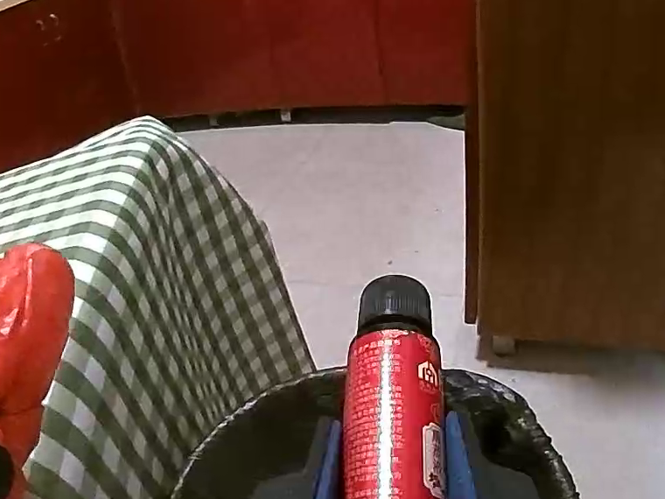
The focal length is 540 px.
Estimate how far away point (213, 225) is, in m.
0.48
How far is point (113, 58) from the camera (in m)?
1.74
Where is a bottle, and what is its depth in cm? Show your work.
Pixel: (391, 420)
Opposite edges: (342, 417), (442, 419)
Size in pixels = sqrt((442 - 342)^2 + (419 - 417)^2) = 100 px
Physical size ≈ 2.2 cm
Distance = focal length * physical size / size in pixels = 540 * 2.2 / 100 = 11.9 cm
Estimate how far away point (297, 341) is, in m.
0.62
